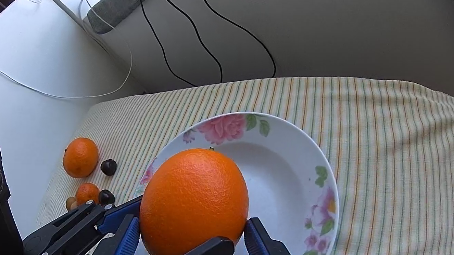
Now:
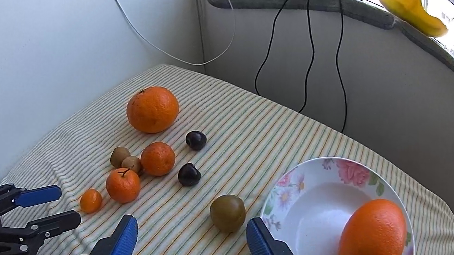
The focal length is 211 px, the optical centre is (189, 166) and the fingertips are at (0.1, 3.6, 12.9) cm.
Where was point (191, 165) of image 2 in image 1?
[104, 191]
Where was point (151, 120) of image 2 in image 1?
[77, 169]
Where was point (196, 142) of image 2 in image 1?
[107, 169]
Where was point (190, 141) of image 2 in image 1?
[103, 170]
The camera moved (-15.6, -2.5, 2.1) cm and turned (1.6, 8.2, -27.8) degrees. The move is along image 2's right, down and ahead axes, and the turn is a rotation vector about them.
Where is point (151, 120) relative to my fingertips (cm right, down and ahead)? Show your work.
Match in image 1: (77, 169)
Lens distortion: too large to triangulate
Estimated depth ≈ 25.9 cm
Right of the camera ≈ -4.9 cm
Down from the camera ≈ -5.7 cm
From the fingertips = (right, down, depth) − fingertips = (-4.9, -5.7, 25.9) − (0.1, 3.6, 12.9) = (-5.0, -9.3, 13.0) cm
Would closing now pinch that exact spot? no
